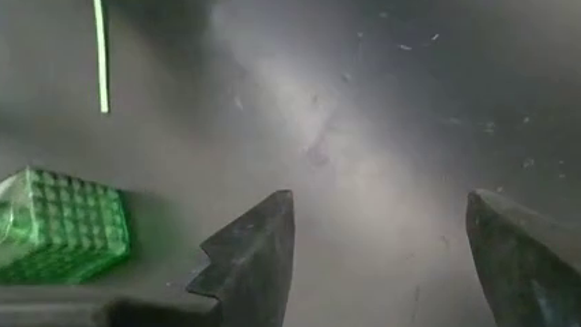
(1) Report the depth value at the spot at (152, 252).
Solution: I'd estimate 315 mm.
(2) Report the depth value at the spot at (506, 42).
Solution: I'd estimate 249 mm.
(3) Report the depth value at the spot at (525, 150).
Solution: I'd estimate 232 mm.
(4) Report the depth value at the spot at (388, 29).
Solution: I'd estimate 283 mm.
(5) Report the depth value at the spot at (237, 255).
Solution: I'd estimate 73 mm.
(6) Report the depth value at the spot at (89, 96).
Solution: I'd estimate 377 mm.
